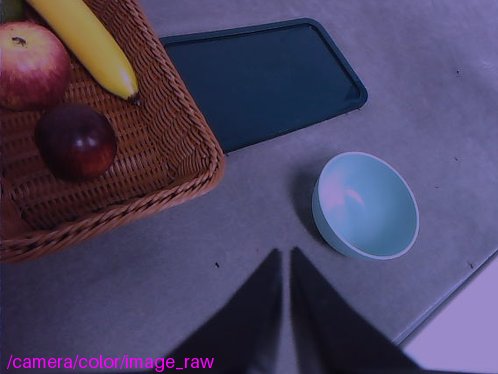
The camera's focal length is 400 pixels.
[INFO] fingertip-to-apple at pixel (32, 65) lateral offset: Left 0.207 m.
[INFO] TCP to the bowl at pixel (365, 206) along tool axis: 0.319 m.
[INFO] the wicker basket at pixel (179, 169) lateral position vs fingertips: Left 0.106 m.
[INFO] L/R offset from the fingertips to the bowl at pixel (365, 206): Right 0.091 m.
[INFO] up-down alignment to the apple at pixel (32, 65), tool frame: Up 0.032 m.
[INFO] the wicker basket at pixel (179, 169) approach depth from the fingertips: 0.257 m.
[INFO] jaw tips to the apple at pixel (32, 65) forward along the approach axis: 0.225 m.
